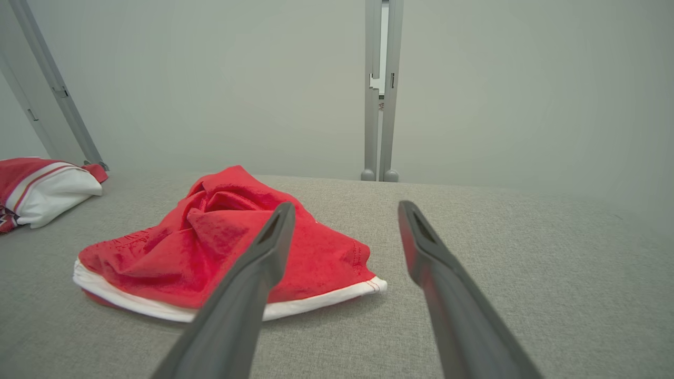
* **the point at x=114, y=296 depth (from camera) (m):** 0.219
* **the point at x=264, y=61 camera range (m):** 0.668
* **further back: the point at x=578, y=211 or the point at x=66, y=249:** point at x=578, y=211
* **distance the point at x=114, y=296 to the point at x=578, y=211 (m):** 0.561
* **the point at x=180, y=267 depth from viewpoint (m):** 0.224
